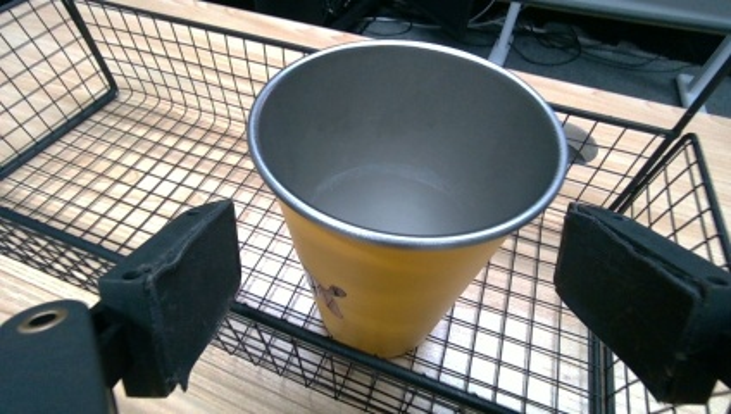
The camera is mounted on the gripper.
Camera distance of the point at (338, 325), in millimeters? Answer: 142 millimeters
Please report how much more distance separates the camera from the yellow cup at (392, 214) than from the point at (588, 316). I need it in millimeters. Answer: 73 millimeters
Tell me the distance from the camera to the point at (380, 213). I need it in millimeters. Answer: 149 millimeters
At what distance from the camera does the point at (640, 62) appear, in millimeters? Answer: 1567 millimeters
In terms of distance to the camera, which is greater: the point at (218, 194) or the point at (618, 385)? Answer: the point at (218, 194)
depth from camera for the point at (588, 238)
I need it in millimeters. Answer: 76 millimeters
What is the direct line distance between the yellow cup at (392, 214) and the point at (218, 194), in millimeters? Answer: 133 millimeters
